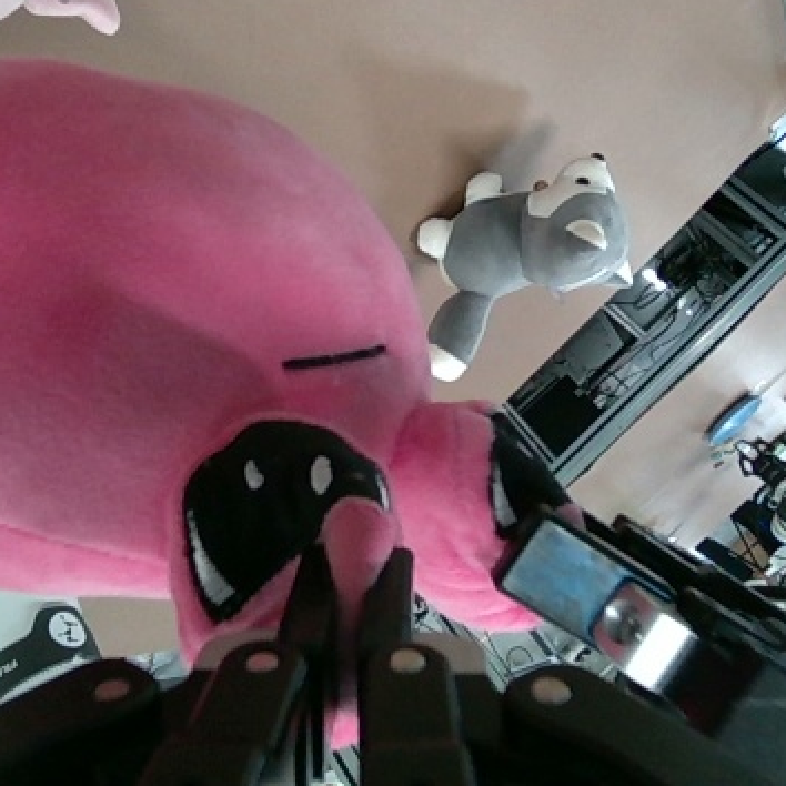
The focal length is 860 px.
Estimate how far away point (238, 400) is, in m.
0.193
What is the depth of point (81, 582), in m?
0.191
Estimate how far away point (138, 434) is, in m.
0.186
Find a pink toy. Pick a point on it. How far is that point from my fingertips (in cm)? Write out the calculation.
Where the fingertips would meet: pixel (354, 628), depth ~ 16.4 cm
Pink toy: pixel (25, 316), depth ~ 18.5 cm
Ahead = object depth - fingertip depth = 18.5 - 16.4 = 2.1 cm
Right of the fingertips ~ -7.2 cm
Down from the fingertips ~ -5.9 cm
Distance = sqrt(ahead**2 + right**2 + down**2) = sqrt(2.1**2 + (-7.2)**2 + (-5.9)**2) = 9.5 cm
